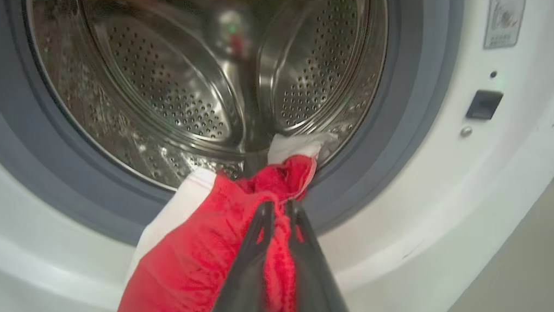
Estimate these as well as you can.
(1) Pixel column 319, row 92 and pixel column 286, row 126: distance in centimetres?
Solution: 9.7
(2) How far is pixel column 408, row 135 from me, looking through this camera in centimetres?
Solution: 20.0
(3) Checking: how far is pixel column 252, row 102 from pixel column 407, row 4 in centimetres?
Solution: 39.9
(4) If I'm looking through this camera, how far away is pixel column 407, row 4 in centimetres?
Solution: 16.7
